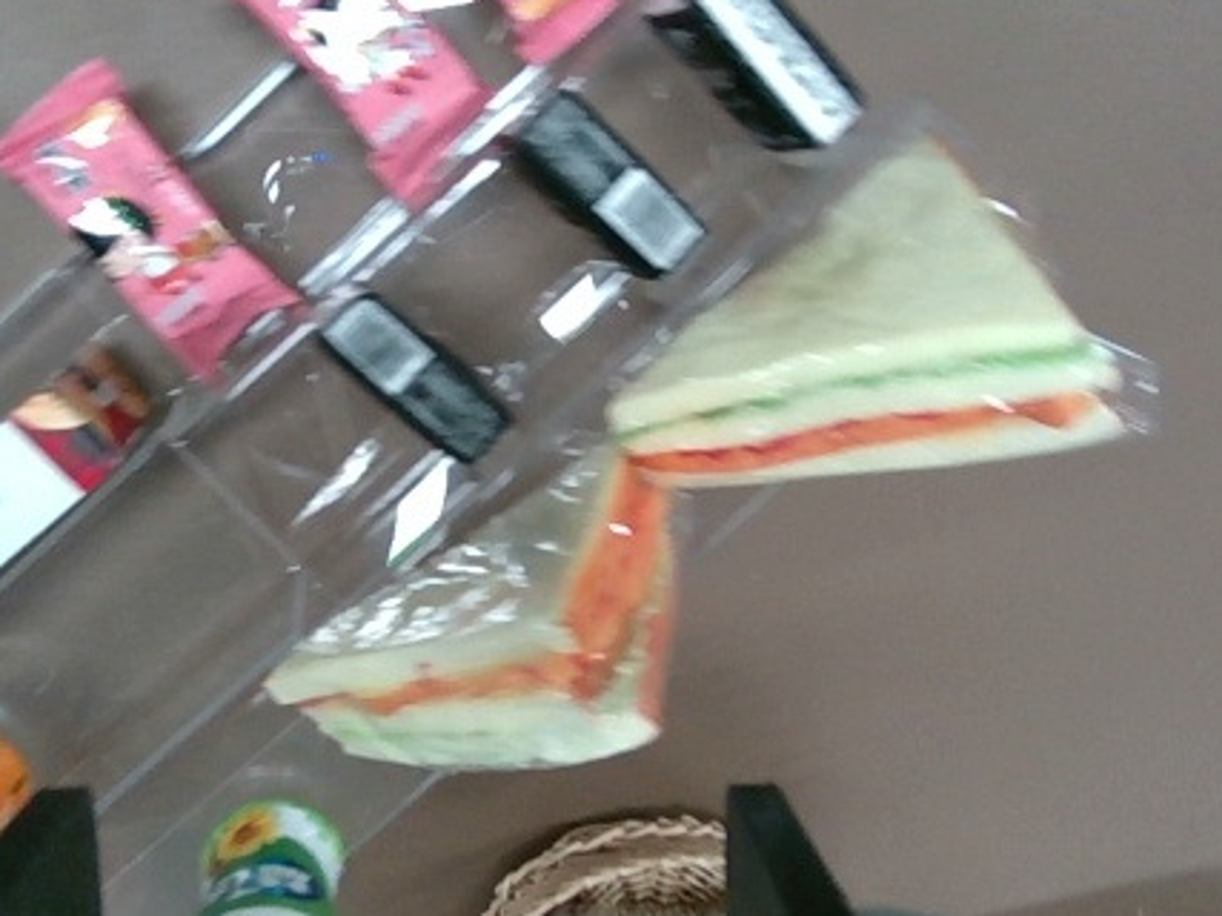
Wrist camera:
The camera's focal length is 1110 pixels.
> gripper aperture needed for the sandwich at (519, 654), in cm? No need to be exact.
About 12 cm.
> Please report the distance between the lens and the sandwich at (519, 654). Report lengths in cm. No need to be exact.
About 30 cm.
